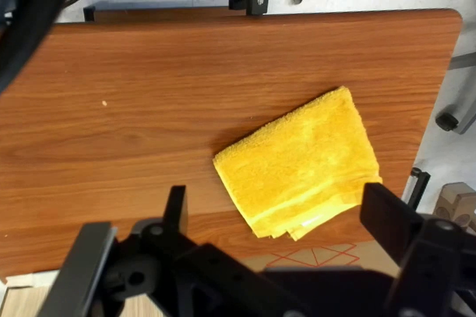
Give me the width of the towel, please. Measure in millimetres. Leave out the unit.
187
